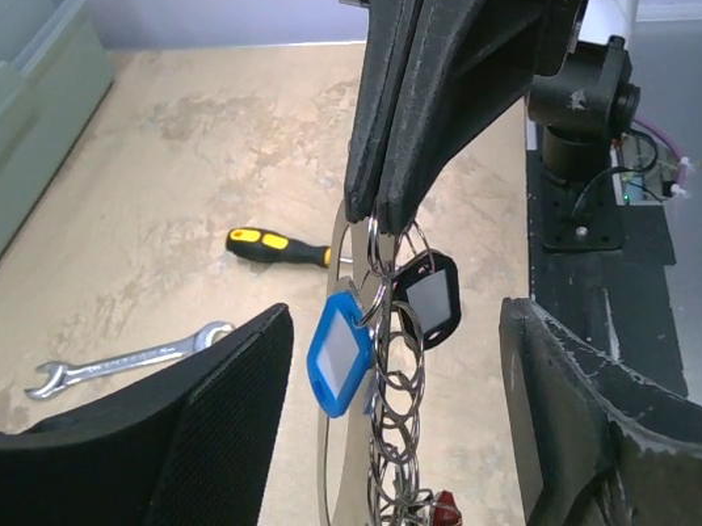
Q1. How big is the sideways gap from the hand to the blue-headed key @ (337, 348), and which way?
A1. It's 14 millimeters to the left.

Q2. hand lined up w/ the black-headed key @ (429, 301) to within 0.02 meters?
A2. Yes

